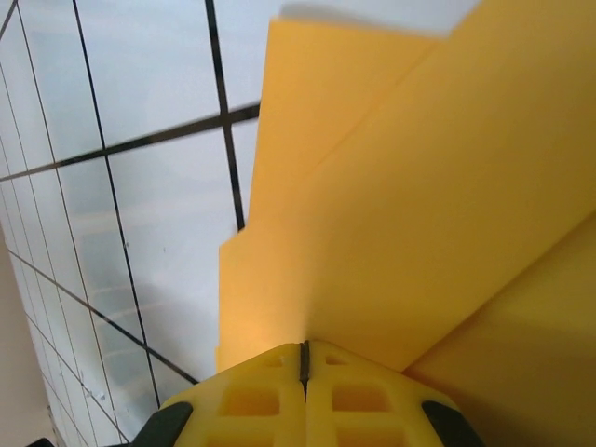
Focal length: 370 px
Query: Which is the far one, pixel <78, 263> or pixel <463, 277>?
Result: It's pixel <78, 263>.
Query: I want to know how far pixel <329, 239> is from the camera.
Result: Roughly 0.081 meters.
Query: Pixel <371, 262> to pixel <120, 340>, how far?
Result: 0.200 meters
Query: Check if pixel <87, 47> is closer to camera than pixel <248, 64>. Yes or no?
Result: No
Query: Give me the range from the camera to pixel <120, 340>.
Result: Estimated at 0.220 meters.
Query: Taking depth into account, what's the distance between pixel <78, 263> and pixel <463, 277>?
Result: Best guess: 0.264 meters.
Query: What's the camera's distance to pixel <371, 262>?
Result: Roughly 0.074 meters from the viewpoint.
